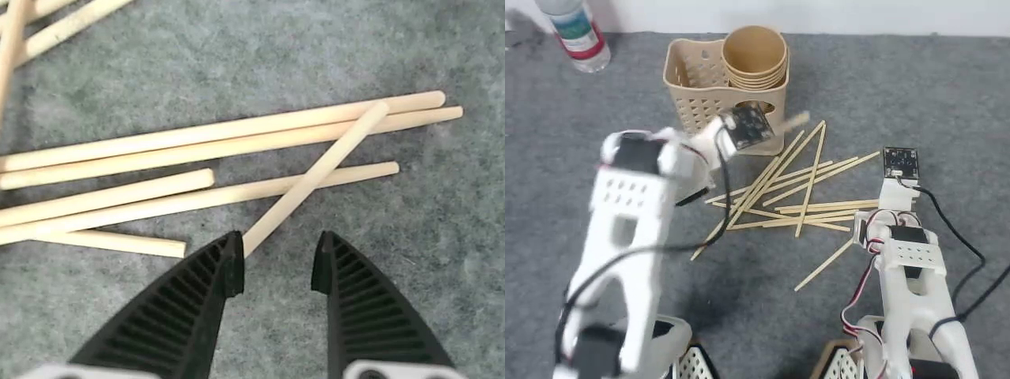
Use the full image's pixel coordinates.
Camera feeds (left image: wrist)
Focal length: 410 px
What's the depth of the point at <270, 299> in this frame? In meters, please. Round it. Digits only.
0.14
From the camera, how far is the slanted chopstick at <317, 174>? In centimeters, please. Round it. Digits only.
13
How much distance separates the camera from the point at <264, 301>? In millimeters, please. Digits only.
142
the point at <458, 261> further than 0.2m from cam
No.
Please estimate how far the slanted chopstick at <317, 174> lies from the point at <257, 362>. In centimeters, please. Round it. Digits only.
7
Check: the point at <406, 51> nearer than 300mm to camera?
Yes.
